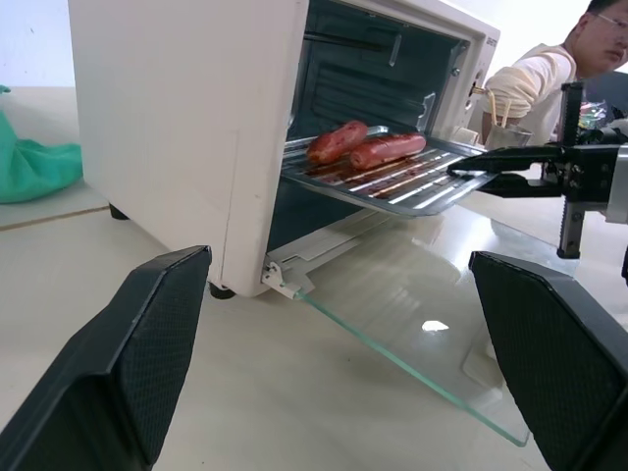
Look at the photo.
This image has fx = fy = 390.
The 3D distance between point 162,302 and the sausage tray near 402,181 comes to 225 mm.
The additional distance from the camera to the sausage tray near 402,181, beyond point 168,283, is 197 mm.
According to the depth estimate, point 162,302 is 71 mm from the camera.
